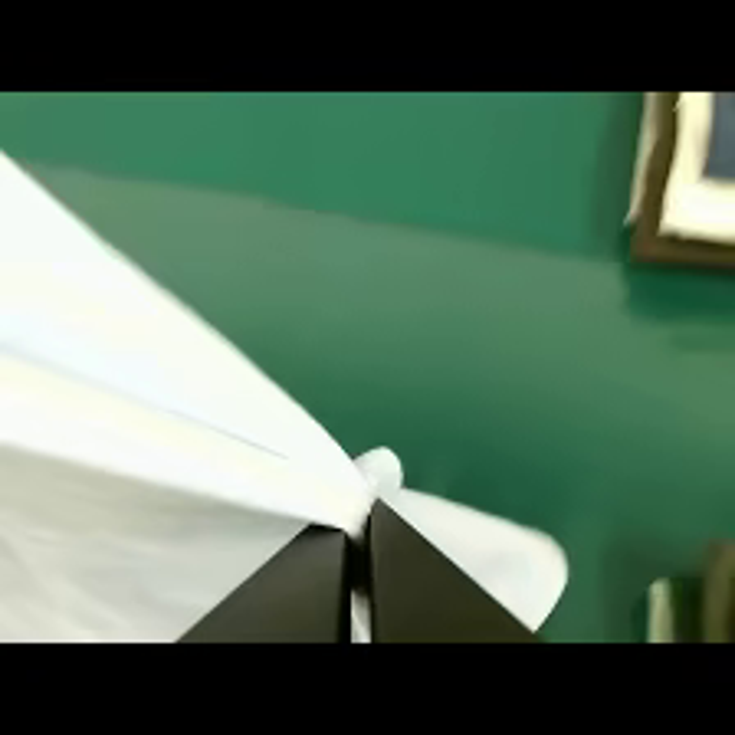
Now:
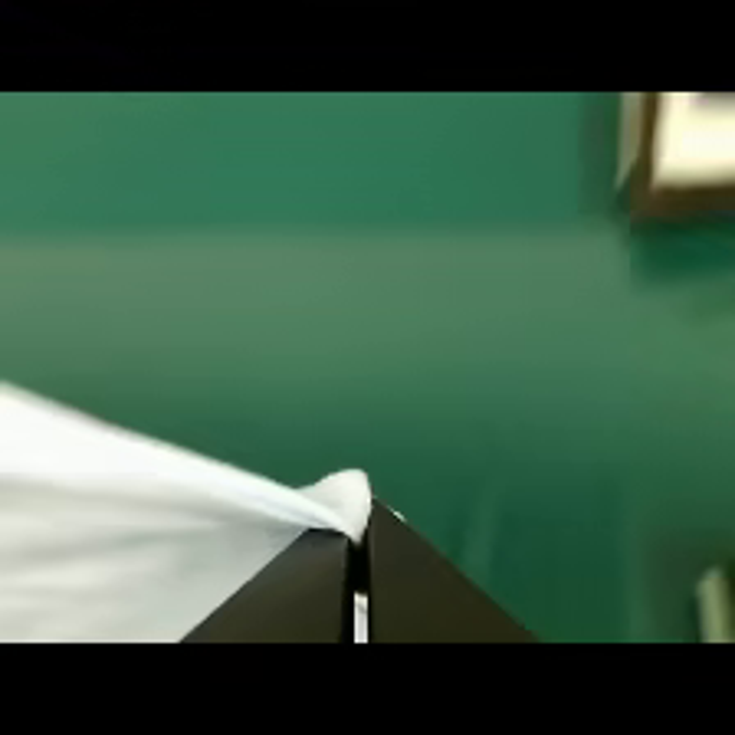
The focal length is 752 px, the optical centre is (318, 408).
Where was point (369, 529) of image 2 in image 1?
on the gripper
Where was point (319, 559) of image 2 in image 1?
on the gripper
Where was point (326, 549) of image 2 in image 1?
on the gripper
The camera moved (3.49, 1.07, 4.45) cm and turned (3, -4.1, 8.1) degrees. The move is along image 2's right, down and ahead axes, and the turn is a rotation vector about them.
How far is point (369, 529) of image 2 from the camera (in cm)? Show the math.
Match in image 1: it moves with the camera, so can't triangulate
Depth by eye ~ 15.0 cm
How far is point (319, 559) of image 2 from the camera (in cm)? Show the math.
Match in image 1: it moves with the camera, so can't triangulate
Depth by eye ~ 13.2 cm
